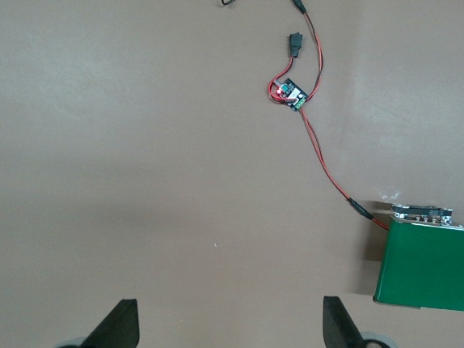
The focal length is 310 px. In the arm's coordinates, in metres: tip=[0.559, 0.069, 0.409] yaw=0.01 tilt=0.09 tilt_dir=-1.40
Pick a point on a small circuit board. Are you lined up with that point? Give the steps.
Small circuit board: at (288, 90)
Where the gripper would land: (243, 179)
Gap right in the picture ≈ 0.082 m
Gap up in the picture ≈ 0.156 m
Picture right, in the arm's axes = (cos(yaw), sin(yaw)) = (cos(0.01), sin(0.01)) = (1.000, 0.010)
Picture up, in the arm's axes = (-sin(yaw), cos(yaw)) = (-0.010, 1.000)
Move = gap right × picture right + gap up × picture up = 0.082 × (1.000, 0.010) + 0.156 × (-0.010, 1.000) = (0.080, 0.157) m
New position = tip + move = (0.559, 0.069) + (0.080, 0.157) = (0.639, 0.226) m
Length of the move = √(0.080² + 0.157²) = 0.176 m
Lined up (within 0.02 m)? 0.176 ≥ 0.02, so no
